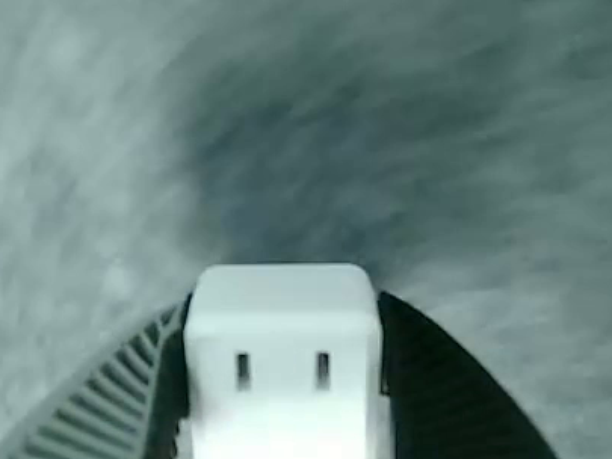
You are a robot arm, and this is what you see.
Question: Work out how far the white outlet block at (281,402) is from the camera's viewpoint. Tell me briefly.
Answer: Somewhere near 4.4 in.

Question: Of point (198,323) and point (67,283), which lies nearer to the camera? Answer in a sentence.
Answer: Point (198,323) is closest.

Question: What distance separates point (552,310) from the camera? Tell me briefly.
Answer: Around 5.6 in.

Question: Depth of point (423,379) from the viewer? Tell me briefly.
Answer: Somewhere near 4.0 in.

